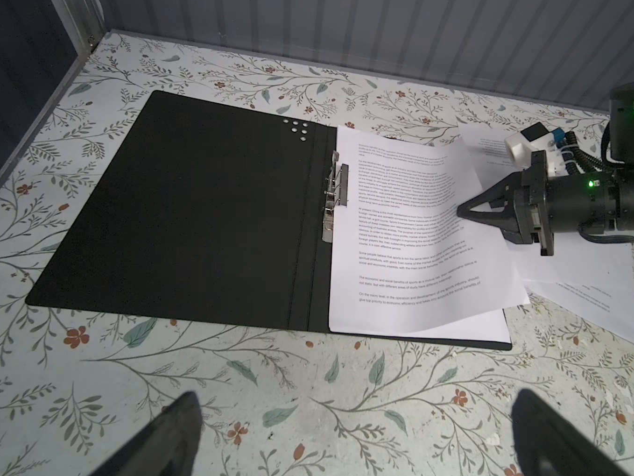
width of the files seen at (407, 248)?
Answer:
Something like 20 centimeters.
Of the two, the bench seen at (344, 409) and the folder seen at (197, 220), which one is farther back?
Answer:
The folder, I'd say.
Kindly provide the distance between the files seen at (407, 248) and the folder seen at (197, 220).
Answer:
Around 25 centimeters.
